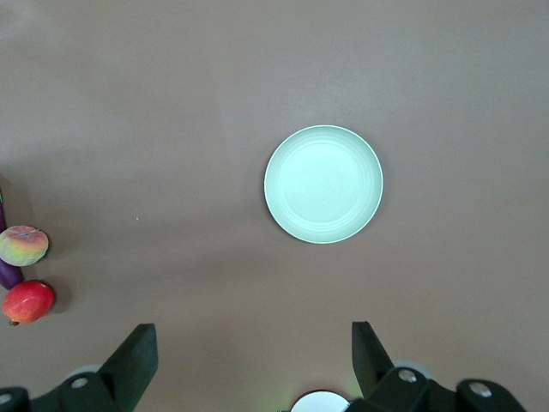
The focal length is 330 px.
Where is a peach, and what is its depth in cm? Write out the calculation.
Position in the image: (23, 244)
Endpoints: (24, 226), (24, 265)
Span in pixels = 265 - 226 = 39 px
Real span ≈ 7.5 cm
Depth = focal length · real span / span in pixels = 330 · 7.5 / 39 = 63.5 cm
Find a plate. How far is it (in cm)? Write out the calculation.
Position in the image: (322, 175)
Endpoints: (264, 184), (383, 184)
Span in pixels = 383 - 264 = 119 px
Real span ≈ 22.4 cm
Depth = focal length · real span / span in pixels = 330 · 22.4 / 119 = 62.1 cm
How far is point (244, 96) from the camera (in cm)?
62.5
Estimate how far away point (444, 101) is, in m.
0.623
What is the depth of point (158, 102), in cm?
62.8
